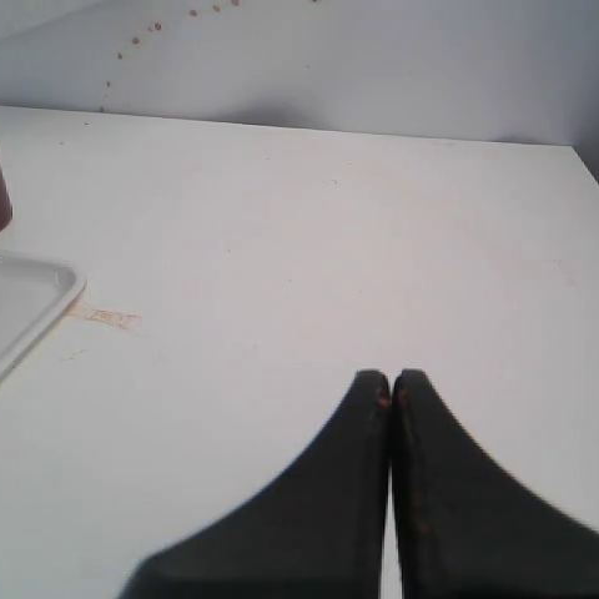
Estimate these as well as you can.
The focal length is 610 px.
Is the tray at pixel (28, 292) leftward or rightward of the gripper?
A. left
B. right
A
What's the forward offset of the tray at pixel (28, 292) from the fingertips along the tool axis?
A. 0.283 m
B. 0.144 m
A
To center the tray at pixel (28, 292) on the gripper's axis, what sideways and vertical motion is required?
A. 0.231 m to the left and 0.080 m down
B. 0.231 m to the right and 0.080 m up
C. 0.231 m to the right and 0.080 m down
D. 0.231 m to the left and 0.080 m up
A
